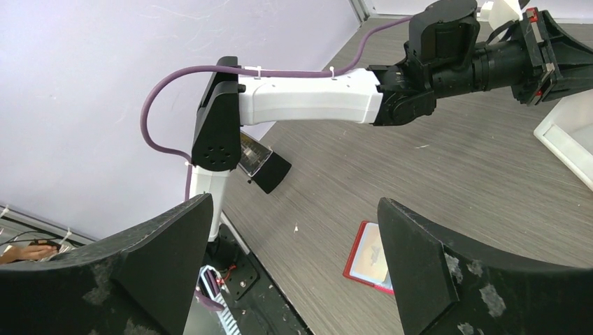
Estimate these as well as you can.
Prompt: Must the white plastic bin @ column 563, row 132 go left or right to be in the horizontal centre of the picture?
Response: left

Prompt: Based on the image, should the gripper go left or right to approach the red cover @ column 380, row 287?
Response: right

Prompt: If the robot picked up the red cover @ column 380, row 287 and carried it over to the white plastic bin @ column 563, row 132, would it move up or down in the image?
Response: up

